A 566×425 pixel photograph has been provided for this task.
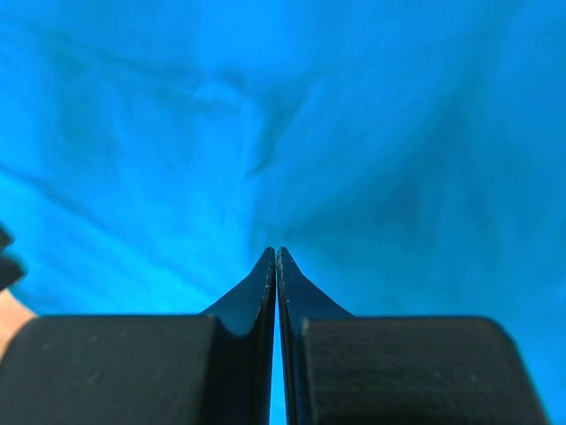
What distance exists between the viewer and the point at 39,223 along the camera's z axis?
239 millimetres

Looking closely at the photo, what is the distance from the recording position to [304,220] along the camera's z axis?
0.507 ft

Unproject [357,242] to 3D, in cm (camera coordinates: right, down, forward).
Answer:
(3.4, 1.3, 14.7)

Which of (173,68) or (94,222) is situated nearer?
(173,68)

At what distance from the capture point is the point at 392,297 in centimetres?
14.8

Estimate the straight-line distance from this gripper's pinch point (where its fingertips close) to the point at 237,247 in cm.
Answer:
3.3

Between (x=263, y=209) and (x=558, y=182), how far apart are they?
112mm

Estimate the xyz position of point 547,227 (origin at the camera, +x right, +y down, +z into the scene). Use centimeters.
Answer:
(9.3, 0.6, 11.7)

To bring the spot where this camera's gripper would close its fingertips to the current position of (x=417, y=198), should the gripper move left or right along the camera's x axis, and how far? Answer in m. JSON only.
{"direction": "right", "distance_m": 0.054}

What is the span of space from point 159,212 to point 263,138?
0.078 m

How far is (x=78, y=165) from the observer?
0.672 ft

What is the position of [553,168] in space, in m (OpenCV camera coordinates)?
(0.090, -0.014, 0.111)

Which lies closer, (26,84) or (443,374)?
(443,374)

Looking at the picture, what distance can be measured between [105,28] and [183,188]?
8.6 cm

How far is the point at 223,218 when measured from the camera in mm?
173

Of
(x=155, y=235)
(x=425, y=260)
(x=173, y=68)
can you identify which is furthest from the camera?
(x=155, y=235)

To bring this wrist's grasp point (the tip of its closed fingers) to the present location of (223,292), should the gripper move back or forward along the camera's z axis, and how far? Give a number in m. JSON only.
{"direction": "forward", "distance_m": 0.038}

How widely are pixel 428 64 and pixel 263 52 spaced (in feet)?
0.206

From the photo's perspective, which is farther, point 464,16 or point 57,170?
point 57,170

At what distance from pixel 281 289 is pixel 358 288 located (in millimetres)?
64

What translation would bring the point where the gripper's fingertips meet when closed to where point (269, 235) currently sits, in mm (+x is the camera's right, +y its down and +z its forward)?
(-4, -8, 16)

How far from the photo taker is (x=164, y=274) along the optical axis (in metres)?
0.202

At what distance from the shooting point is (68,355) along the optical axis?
32mm

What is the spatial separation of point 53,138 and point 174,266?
0.109 metres

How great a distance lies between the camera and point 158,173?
18.1 cm

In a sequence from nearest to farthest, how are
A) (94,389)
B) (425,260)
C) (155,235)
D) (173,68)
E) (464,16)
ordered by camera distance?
1. (94,389)
2. (464,16)
3. (425,260)
4. (173,68)
5. (155,235)

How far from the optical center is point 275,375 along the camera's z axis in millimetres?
101
